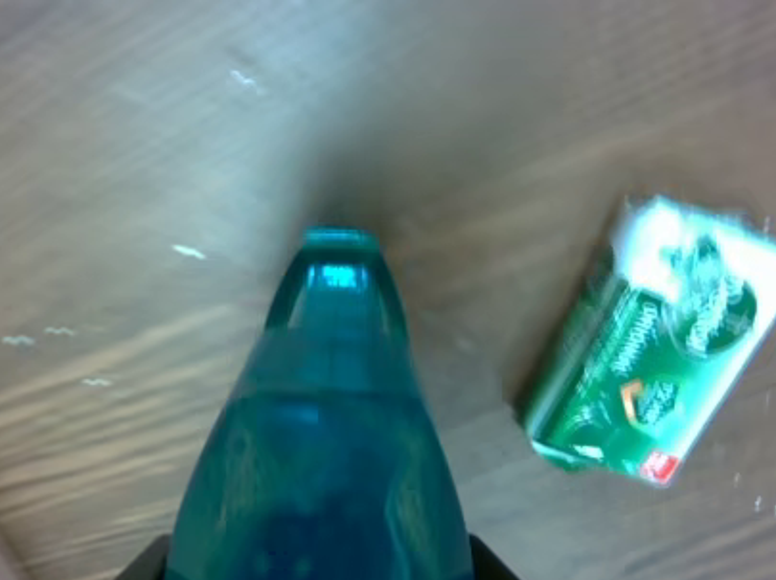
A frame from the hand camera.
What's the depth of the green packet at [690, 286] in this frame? 19.2 centimetres.
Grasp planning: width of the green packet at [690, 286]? 5.5 centimetres.
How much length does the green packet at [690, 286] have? 9.2 centimetres.
